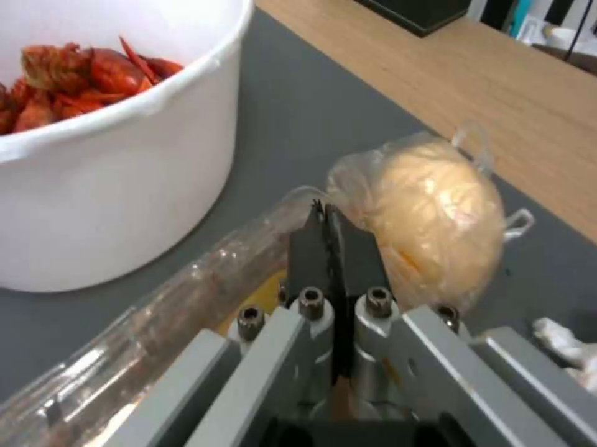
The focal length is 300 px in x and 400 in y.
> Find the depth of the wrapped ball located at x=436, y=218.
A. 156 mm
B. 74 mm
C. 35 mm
A. 156 mm
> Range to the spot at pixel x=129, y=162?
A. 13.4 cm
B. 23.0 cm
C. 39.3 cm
A. 13.4 cm
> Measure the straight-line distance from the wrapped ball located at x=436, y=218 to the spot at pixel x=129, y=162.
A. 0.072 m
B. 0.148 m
B. 0.148 m
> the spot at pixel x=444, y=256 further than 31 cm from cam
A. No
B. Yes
A. No
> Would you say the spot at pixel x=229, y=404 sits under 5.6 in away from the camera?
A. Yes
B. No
A. Yes
